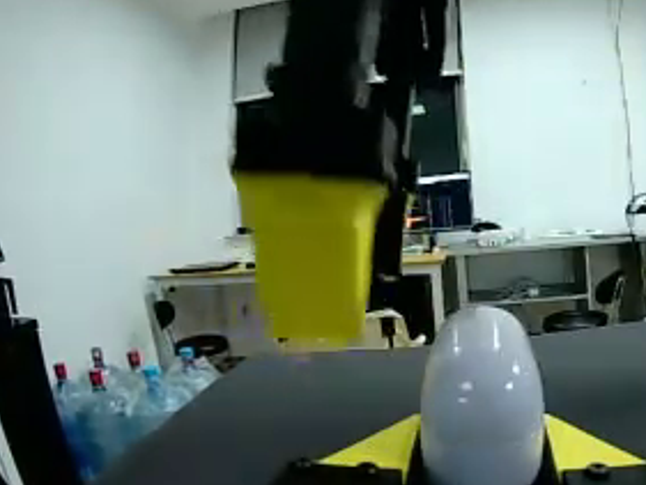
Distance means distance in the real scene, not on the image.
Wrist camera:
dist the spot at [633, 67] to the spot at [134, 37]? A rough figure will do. The direct distance between the spot at [633, 67] and the spot at [134, 37] works out to 308 cm.
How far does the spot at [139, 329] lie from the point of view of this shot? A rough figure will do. In this image, the depth of the spot at [139, 329] is roughly 257 cm.
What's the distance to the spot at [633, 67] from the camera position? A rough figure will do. From the look of it, the spot at [633, 67] is 243 cm from the camera.
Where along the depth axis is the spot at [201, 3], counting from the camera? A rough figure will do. The spot at [201, 3] is at a depth of 295 cm.
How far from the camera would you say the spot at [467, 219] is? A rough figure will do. The spot at [467, 219] appears at a camera distance of 256 cm.
